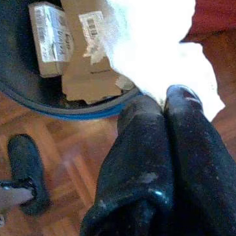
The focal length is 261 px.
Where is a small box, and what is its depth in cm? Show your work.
Pixel: (52, 30)
Endpoints: (46, 2), (59, 75)
Apparent size = √((59 − 46)² + (75 − 2)²) = 74 px
Physical size ≈ 12.8 cm
Depth = focal length × physical size / apparent size = 261 × 12.8 / 74 = 45.1 cm
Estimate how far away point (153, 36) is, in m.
0.107
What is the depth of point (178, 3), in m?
0.116
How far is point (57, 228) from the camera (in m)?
0.629
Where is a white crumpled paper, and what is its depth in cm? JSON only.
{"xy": [150, 39], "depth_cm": 10.6}
